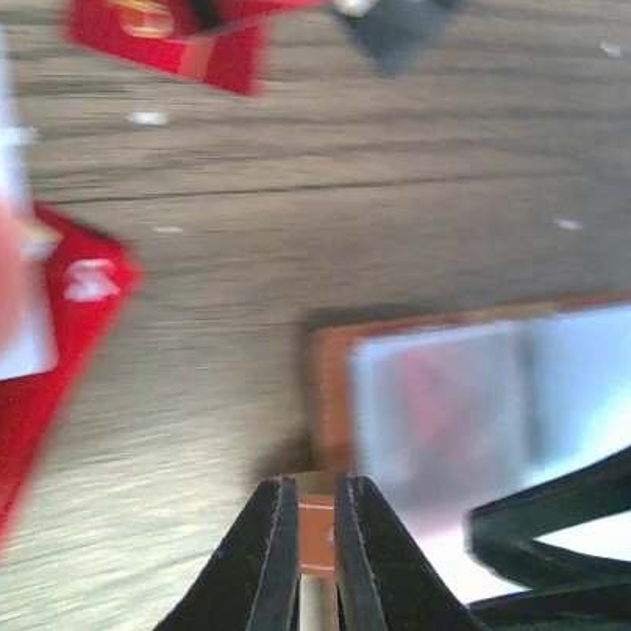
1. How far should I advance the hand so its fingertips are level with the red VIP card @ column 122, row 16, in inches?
4.1
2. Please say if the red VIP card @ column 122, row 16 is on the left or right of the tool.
left
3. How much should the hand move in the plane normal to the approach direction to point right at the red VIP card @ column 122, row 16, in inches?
left: 2.0 / up: 2.7
